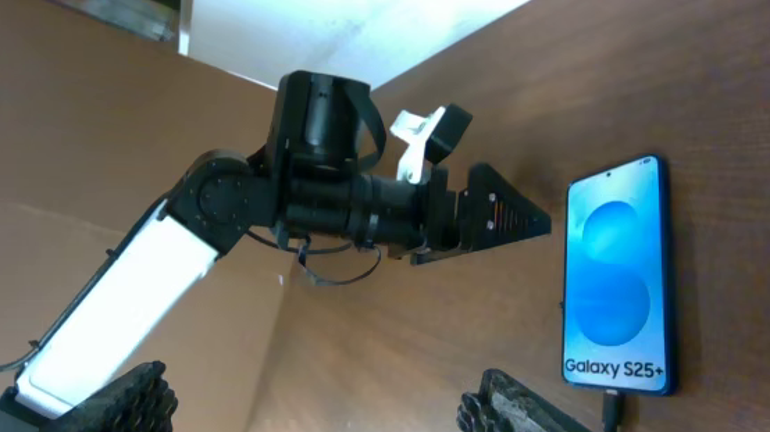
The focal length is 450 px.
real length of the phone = 6.1 in
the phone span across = 2.8 in
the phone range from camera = 11.8 in
